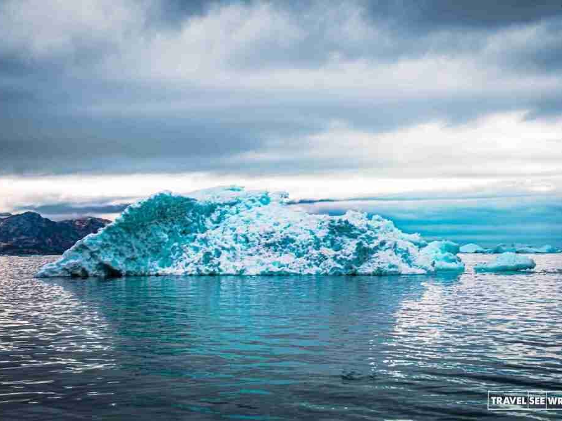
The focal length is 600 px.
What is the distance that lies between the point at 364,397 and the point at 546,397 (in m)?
2.70

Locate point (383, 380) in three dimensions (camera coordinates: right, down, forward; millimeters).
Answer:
(1710, 2835, 9989)

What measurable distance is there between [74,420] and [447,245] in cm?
4911

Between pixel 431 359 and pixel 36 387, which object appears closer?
pixel 36 387

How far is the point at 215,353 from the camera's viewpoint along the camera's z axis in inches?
495

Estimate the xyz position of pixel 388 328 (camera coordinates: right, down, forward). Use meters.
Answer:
(2.89, 3.17, 15.98)

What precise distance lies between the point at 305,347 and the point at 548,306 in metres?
12.3

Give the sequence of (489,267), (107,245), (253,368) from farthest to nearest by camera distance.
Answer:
(489,267) > (107,245) > (253,368)

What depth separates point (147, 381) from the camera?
9.99m

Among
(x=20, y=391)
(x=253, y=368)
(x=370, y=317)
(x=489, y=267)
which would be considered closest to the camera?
(x=20, y=391)

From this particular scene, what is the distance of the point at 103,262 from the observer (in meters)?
40.7

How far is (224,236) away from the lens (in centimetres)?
4258

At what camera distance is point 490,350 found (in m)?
12.6

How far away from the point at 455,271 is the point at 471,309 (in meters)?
31.2

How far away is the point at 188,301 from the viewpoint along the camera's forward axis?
2410 centimetres

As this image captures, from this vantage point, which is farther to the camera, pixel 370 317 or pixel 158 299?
pixel 158 299

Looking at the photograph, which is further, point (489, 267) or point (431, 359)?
point (489, 267)

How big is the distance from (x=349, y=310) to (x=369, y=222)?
22.0 metres

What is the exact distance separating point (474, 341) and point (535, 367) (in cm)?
299

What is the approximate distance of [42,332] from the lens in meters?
15.6

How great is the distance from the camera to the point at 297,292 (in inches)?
1109

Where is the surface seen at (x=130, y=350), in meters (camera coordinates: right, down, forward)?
(-3.27, 3.04, 12.97)

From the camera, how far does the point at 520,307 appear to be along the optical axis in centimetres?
2119
